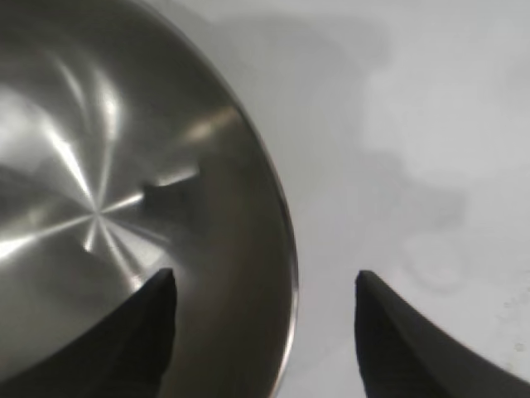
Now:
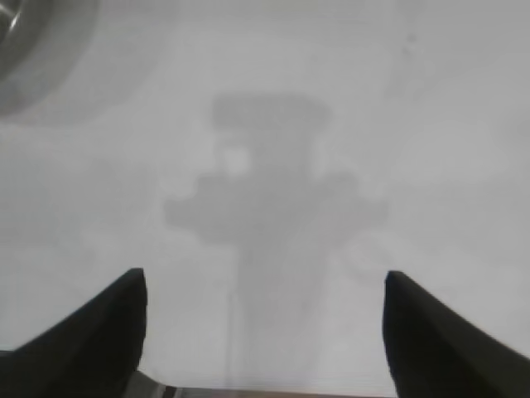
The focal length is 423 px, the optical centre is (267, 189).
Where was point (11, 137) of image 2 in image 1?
out of view
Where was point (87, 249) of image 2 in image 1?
out of view
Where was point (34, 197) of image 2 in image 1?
out of view
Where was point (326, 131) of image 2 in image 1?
out of view
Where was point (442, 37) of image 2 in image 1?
out of view
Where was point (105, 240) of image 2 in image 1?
out of view
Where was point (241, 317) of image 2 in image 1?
out of view
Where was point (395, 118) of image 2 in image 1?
out of view
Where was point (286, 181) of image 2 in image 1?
out of view
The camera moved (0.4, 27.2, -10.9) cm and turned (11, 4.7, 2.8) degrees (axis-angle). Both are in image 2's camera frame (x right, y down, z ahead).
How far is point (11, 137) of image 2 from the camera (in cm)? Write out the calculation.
Match in image 1: out of view, so can't triangulate
Depth ≈ 34.5 cm
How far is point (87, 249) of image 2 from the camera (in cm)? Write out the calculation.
Match in image 1: out of view, so can't triangulate
Depth ≈ 34.9 cm
